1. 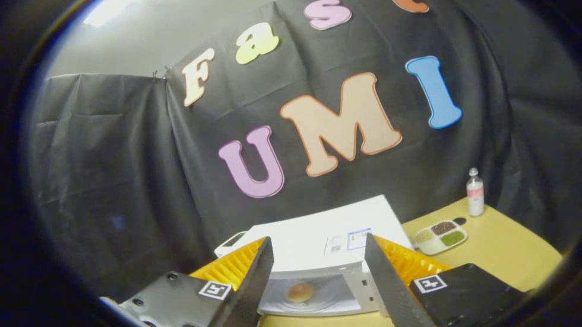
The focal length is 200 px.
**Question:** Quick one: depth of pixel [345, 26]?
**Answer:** Looks like 20.7 inches.

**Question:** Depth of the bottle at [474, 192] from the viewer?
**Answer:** It's 15.3 inches away.

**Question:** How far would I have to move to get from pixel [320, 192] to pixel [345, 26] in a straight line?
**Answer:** My estimate is 29.0 inches.

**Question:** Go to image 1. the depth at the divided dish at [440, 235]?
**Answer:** Looks like 16.3 inches.

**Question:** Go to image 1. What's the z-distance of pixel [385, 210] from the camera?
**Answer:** Pixel [385, 210] sits about 14.5 inches away.

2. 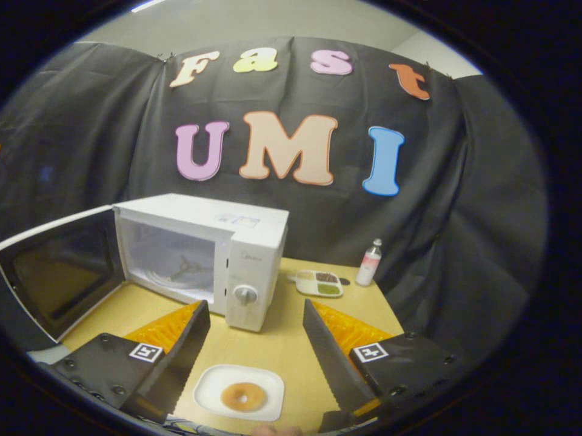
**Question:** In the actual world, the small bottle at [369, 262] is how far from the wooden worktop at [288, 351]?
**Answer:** Around 17.0 inches, point to point.

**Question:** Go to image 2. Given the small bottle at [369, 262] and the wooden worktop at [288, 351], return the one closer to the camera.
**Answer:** Should be the wooden worktop.

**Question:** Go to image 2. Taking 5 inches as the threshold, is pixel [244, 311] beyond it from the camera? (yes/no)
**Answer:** yes

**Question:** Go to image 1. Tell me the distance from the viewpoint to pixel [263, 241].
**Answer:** 5.5 inches from the camera.

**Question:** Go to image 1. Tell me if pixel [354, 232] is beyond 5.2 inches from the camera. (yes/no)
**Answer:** yes

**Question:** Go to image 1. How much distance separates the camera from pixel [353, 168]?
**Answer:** It's roughly 24.8 inches from the lens.

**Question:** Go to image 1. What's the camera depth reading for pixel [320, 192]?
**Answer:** Somewhere near 27.0 inches.

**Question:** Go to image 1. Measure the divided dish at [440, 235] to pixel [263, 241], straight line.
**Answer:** The distance is about 22.9 inches.

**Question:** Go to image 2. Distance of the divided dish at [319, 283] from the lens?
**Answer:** That's 23.8 inches.

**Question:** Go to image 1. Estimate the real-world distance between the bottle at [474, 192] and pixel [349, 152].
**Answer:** Around 18.6 inches, point to point.

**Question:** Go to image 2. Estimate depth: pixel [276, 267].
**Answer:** 14.1 inches or so.

